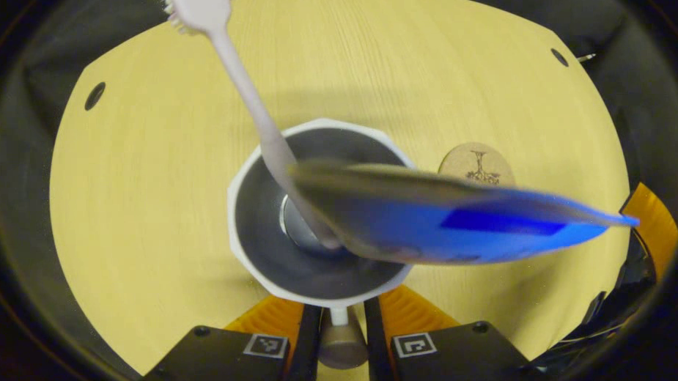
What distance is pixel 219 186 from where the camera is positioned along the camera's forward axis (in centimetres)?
18.0

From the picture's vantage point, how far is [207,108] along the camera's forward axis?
7.25 inches

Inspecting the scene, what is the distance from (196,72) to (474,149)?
300 millimetres

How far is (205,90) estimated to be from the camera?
0.185 m

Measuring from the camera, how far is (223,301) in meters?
0.170

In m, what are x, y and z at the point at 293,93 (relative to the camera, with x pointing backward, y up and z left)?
(-0.190, 0.098, 0.041)

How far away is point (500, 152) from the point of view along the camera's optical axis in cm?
19.7

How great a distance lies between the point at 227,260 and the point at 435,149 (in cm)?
21.0

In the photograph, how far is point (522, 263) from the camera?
0.611 feet

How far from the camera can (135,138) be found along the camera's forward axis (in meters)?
0.177

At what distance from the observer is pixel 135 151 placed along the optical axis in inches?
6.93

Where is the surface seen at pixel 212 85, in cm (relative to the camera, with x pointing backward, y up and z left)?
(-18.6, 11.6, 12.6)

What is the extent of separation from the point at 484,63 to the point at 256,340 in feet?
1.135

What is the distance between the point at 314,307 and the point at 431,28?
33.4 centimetres

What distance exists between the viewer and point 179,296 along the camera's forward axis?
0.167 m

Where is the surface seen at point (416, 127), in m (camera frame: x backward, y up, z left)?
(-0.193, 0.062, -0.069)

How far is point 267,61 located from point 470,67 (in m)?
0.225

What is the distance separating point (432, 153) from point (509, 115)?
124 millimetres
